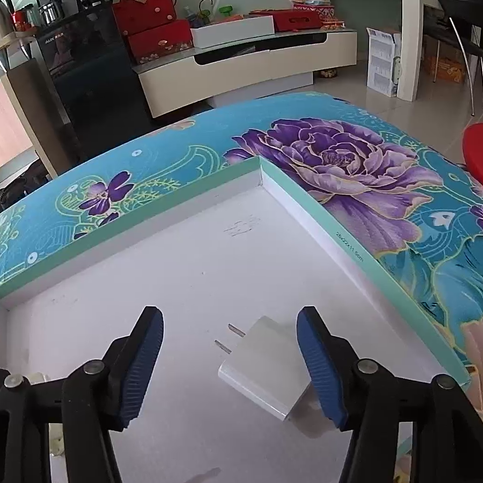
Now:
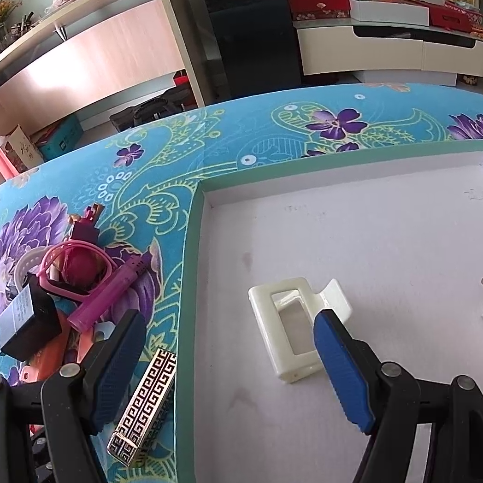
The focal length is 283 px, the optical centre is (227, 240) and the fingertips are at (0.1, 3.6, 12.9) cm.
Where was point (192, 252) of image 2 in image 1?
out of view
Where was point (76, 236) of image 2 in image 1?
out of view
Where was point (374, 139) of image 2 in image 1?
[135, 201]
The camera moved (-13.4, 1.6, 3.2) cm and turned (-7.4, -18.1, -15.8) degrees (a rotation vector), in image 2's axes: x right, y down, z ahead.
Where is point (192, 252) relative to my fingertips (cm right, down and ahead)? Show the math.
Match in image 1: out of view, so can't triangulate
Depth by eye ≈ 19.1 cm
Right of the camera = (x − centre x) × depth / focal length = (192 − 227) × 19.1 / 283 = -2.4 cm
Down from the camera = (y − centre y) × depth / focal length = (252 − 240) × 19.1 / 283 = 0.8 cm
From the fingertips = (right, down, depth) − fingertips = (-2.4, 0.8, 19.1) − (0.1, 3.6, 12.9) = (-2.5, -2.8, 6.2) cm
Between the fingers? no
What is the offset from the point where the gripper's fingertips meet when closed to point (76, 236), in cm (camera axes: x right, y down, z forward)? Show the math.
Match in image 1: out of view, so can't triangulate
Depth by eye ≈ 22.7 cm
Right of the camera ≈ -13.5 cm
Down from the camera ≈ -0.3 cm
From the fingertips = (right, down, depth) − fingertips = (-13.5, -0.3, 22.7) − (0.1, 3.6, 12.9) = (-13.6, -3.9, 9.8) cm
Between the fingers? no
